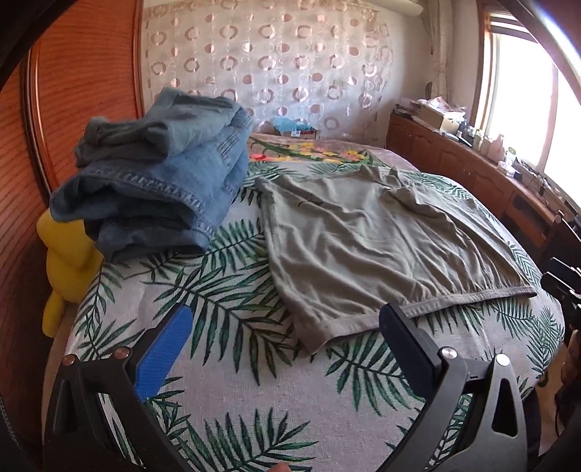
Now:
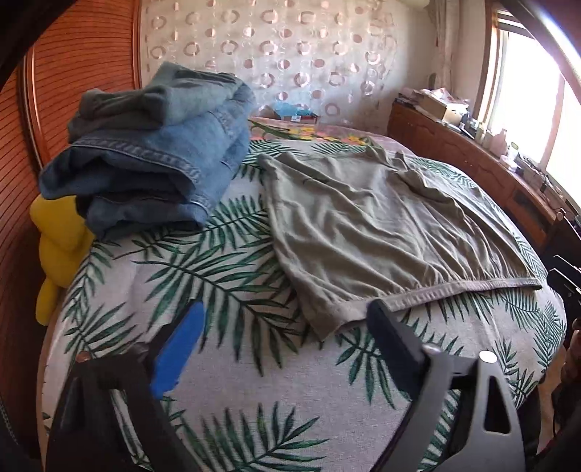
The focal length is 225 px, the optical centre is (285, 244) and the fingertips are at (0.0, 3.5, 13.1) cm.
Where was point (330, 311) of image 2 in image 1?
[318, 328]
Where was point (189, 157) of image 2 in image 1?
[190, 187]
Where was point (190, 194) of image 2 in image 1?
[193, 221]
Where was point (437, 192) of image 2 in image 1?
[429, 208]
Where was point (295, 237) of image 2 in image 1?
[289, 260]
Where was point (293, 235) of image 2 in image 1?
[287, 258]
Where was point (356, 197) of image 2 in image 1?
[349, 218]
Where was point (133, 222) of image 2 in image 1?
[141, 246]
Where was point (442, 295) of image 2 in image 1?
[429, 310]
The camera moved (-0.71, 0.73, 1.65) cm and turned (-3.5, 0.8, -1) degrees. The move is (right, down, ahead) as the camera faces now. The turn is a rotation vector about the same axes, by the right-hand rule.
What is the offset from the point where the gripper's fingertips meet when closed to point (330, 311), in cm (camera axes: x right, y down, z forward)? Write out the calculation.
In image 1: (318, 328)
Lens distortion: small
With the camera's turn undone = (318, 328) rotated by (3.5, -0.8, 1) degrees = (313, 313)
Parallax in x = 313 - 330 = -17 px
Pixels from centre = 313 - 285 = 28 px
Depth = (focal length * move right - pixels from centre * move ahead) / parallax = (225 * (-0.71) - 28 * 1.65) / (-17) = (-159.75 - 46.2) / (-17) = -205.95 / (-17) = 12.1 cm
Right of the camera ~ 2.5 cm
Down from the camera ~ 3.8 cm
From the fingertips = (right, down, depth) - fingertips = (2.5, 3.8, 12.1) - (0.0, 3.5, 13.1) = (2.5, 0.3, -1.0) cm
Would the fingertips close on that exact spot? maybe
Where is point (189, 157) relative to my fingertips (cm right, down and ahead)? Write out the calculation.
In image 1: (190, 187)
Lens distortion: too large to triangulate
Depth by eye ~ 15.1 cm
Right of the camera ~ -7.3 cm
Down from the camera ~ -6.6 cm
From the fingertips = (right, down, depth) - fingertips = (-7.3, -6.6, 15.1) - (0.0, 3.5, 13.1) = (-7.3, -10.1, 2.0) cm
Would the fingertips close on that exact spot? no
